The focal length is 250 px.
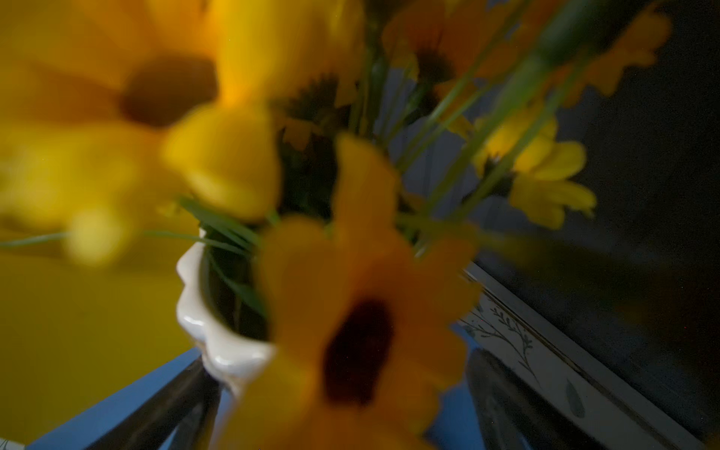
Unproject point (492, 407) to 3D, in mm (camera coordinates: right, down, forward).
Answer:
(46, 57, 82)

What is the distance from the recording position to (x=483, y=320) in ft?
0.963

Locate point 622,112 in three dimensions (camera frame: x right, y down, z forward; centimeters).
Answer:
(22.0, -8.2, 20.3)

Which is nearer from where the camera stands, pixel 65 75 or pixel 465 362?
pixel 65 75

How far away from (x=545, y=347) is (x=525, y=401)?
0.269 metres

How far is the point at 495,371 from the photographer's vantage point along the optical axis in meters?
0.080

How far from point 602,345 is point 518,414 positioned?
0.958 ft

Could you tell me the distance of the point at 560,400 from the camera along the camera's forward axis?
0.233 m

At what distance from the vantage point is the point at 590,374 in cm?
24.7

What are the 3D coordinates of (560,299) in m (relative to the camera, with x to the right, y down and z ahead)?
(0.240, 0.083, 0.287)

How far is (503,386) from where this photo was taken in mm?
75

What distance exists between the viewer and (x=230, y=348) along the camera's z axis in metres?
0.066

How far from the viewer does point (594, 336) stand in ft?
0.862

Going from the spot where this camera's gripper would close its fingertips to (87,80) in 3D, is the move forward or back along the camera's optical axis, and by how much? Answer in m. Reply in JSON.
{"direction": "back", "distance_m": 0.043}

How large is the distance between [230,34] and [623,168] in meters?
0.307

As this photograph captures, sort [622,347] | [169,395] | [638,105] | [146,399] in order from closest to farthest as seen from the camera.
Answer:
[169,395] < [146,399] < [638,105] < [622,347]

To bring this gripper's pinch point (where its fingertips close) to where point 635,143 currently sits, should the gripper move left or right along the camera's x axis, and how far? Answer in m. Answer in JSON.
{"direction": "right", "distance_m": 0.231}

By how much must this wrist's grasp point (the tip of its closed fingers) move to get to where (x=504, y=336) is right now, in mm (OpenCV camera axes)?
(170, 69, 184)

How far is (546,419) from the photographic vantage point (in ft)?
0.203

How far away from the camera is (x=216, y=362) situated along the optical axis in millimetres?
66

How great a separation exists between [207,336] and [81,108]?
0.056 metres

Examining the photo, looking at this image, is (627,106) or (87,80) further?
(627,106)

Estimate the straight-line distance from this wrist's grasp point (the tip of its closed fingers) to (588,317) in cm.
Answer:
31.1

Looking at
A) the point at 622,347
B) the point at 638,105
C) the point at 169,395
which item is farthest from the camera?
the point at 622,347

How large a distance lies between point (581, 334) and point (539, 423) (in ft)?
0.974

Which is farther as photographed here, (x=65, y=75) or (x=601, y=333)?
(x=601, y=333)

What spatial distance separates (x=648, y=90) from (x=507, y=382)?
0.814 feet
